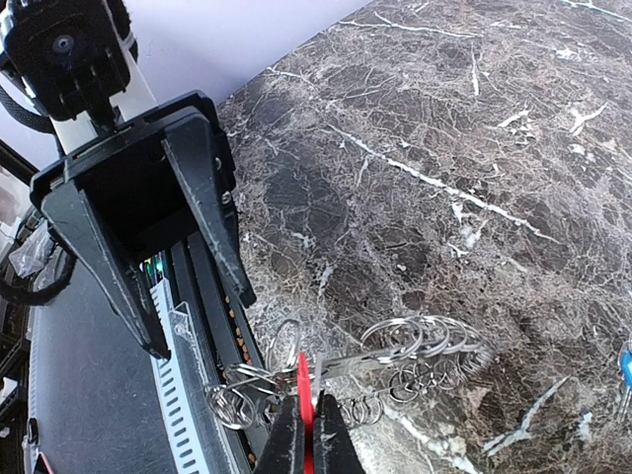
**Question:** How far is the surface at (507, 376) from where the picture was taken?
**Answer:** 0.179 metres

**Question:** What's the as-the-crow-flies distance from the surface at (507, 376) to the surface at (197, 323)?
**Answer:** 0.279 metres

**Question:** Could you tell me how far apart the surface at (323, 254) and the surface at (102, 296) really are?
**Answer:** 0.352 metres

**Question:** Give the depth of the surface at (323, 254) relative to the camera.
**Answer:** 0.296 metres

**Question:** Okay, how far behind the surface at (109, 52) does the surface at (113, 353) sit?
**Answer:** 0.272 metres

**Question:** Between the surface at (513, 434) and the surface at (197, 323), what's closest to the camera?
**Answer:** The surface at (513, 434)

**Question:** Compute the depth of the surface at (102, 296) in camera coordinates.
**Answer:** 0.433 metres

